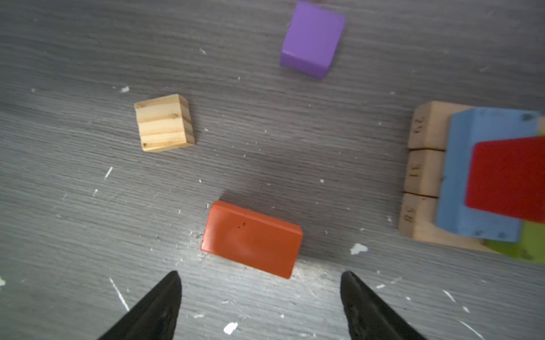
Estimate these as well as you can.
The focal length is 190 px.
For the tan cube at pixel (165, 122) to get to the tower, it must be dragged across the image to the right.
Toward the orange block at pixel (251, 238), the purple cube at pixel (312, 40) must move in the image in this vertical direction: down.
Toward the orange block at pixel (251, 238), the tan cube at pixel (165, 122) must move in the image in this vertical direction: down.
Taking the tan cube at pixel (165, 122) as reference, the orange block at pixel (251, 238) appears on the right side in the photo.
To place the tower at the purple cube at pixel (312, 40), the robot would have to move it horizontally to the left in the image.
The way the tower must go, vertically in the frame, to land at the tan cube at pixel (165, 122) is up.
